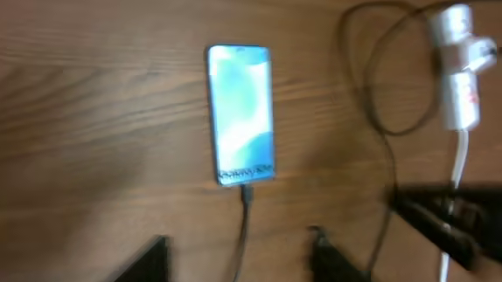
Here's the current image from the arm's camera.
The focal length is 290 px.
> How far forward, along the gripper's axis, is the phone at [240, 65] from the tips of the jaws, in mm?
251
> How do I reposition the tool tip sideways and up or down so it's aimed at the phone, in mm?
10 right, 17 up
